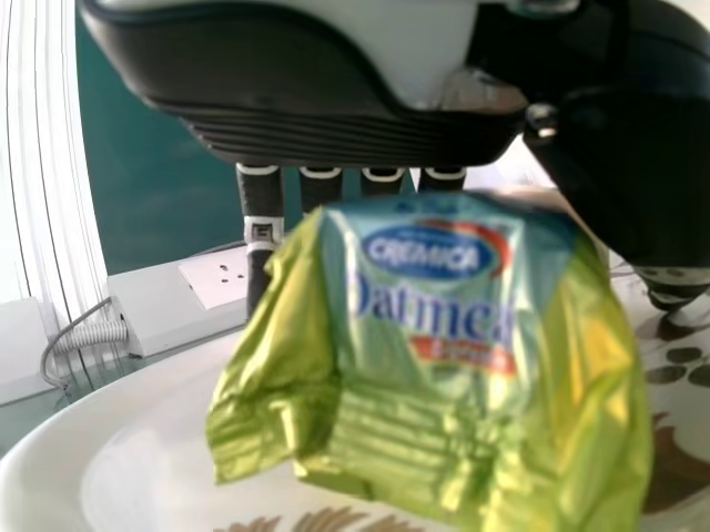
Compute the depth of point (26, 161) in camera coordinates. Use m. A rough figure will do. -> 0.41m
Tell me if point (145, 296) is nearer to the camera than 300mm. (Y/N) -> N
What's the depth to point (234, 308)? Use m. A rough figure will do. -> 0.47m
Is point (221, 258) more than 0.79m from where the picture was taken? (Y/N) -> N
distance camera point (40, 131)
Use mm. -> 429mm
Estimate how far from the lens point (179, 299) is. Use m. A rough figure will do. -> 0.45m
